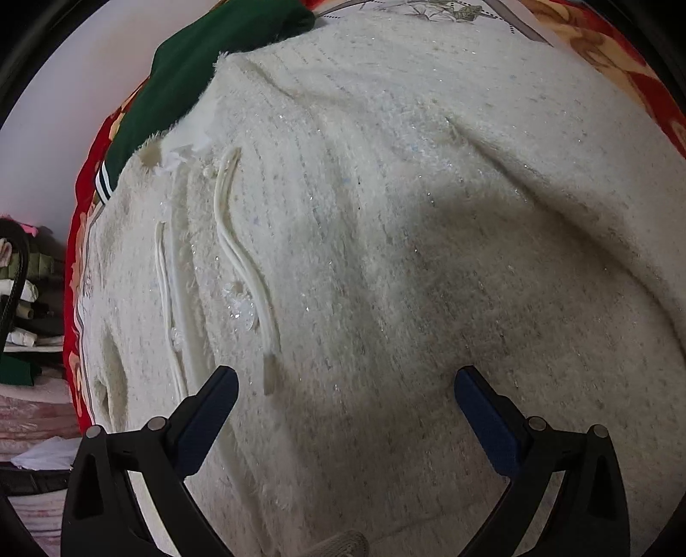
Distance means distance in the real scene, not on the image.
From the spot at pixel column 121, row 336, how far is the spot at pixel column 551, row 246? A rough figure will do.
about 36 centimetres
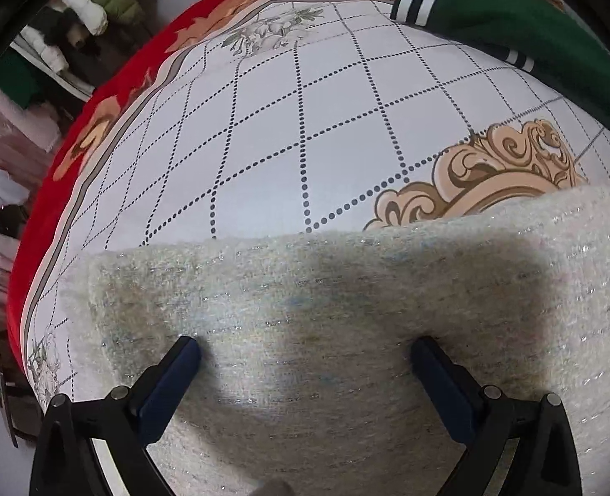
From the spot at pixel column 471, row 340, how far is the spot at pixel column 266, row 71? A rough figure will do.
about 24 centimetres
